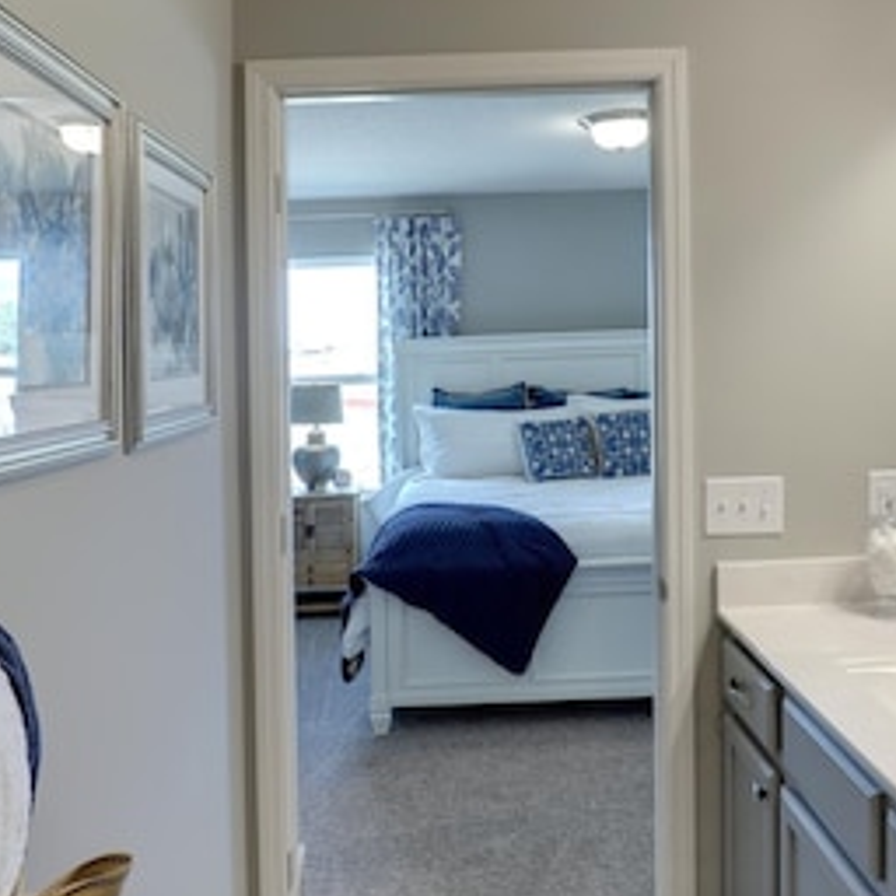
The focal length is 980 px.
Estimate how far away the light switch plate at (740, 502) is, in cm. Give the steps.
Edges: (704, 506), (785, 506)
Real size ≈ 18.2 cm
Size in pixels = 785 − 704 = 81 px
Distance = focal length × real size / size in pixels = 980 × 18.2 / 81 = 220.2 cm
